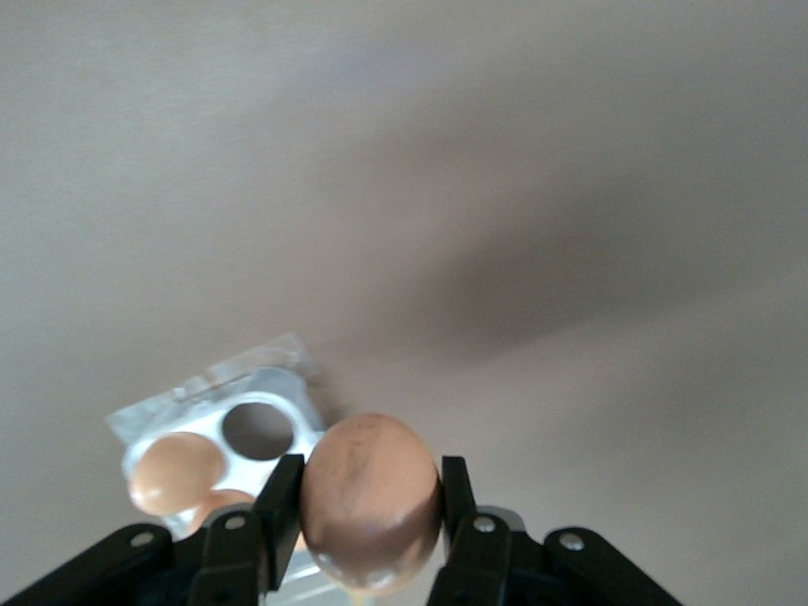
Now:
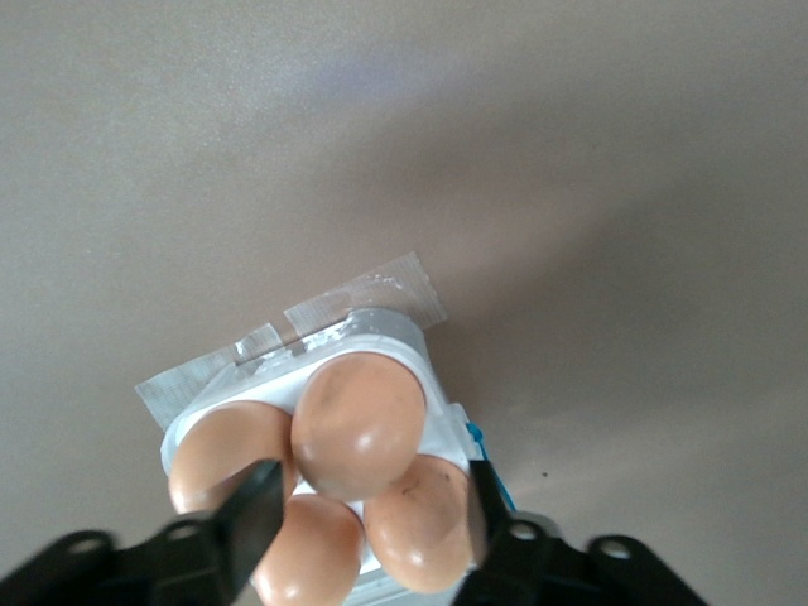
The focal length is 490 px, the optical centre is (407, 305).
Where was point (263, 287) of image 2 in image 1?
[194, 352]
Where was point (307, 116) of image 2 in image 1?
[218, 248]
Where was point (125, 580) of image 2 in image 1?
on the gripper
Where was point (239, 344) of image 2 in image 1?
[179, 388]
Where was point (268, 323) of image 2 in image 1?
[199, 375]
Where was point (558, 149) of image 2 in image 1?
[384, 270]
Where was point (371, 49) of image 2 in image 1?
[258, 210]
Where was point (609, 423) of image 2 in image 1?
[435, 440]
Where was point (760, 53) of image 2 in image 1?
[505, 216]
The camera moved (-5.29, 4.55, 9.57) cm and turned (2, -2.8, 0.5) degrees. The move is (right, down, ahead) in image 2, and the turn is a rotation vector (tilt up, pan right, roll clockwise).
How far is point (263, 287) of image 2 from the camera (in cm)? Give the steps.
Same point in image 1: (194, 352)
Lens distortion: small
Corrected for the turn = (194, 352) rotated by (-2, 2.8, -0.5) degrees = (222, 370)
Parallax in y = 370 - 287 = 83 px
Pixels from centre = 370 - 305 = 65 px
Depth = (focal length × move down - pixels from centre × move ahead) / parallax = (490 × 4.55 - 65 × 9.57) / 83 = (2229.5 - 622.05) / 83 = 1607.45 / 83 = 19.4 cm
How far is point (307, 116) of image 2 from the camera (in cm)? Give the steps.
Same point in image 1: (218, 248)
Lens distortion: small
Corrected for the turn = (218, 248) rotated by (-2, 2.8, -0.5) degrees = (245, 268)
Parallax in y = 268 - 116 = 152 px
Pixels from centre = 268 - 305 = -37 px
Depth = (focal length × move down - pixels from centre × move ahead) / parallax = (490 × 4.55 - (-37) × 9.57) / 152 = (2229.5 - (-354.09)) / 152 = 2583.59 / 152 = 17.0 cm
